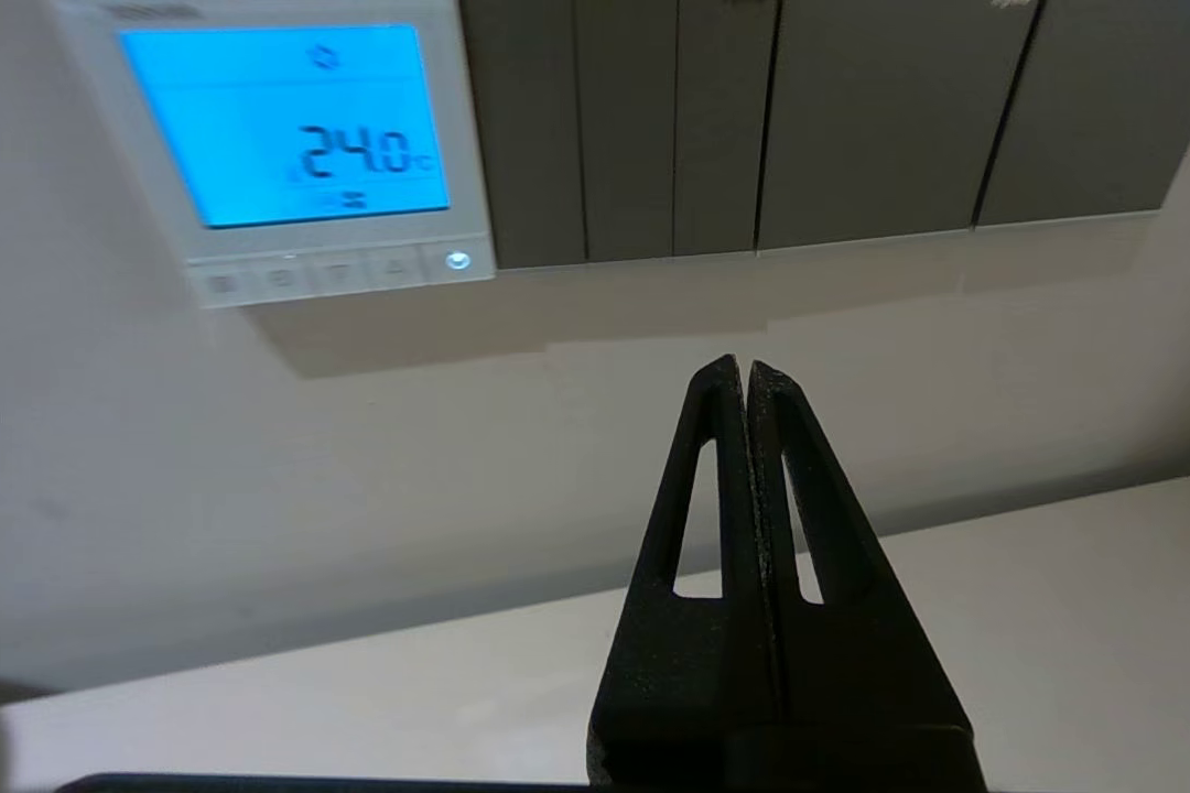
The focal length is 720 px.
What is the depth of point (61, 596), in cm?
29.5
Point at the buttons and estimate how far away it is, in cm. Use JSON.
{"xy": [337, 271], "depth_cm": 21.2}
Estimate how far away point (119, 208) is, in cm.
20.3
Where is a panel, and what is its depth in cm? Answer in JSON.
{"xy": [475, 144], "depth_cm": 19.9}
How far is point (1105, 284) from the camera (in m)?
0.324
